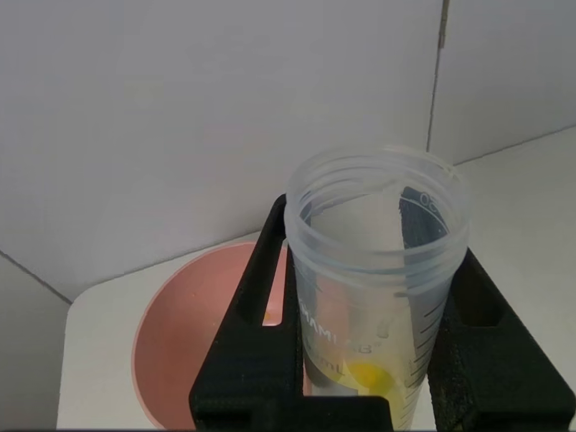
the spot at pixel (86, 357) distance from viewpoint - 38.0 centimetres
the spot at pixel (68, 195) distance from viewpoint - 33.4 centimetres
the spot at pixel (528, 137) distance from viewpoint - 43.7 centimetres
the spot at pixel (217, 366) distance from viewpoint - 7.0 centimetres
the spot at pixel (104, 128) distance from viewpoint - 29.9 centimetres
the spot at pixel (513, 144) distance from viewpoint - 44.0 centimetres
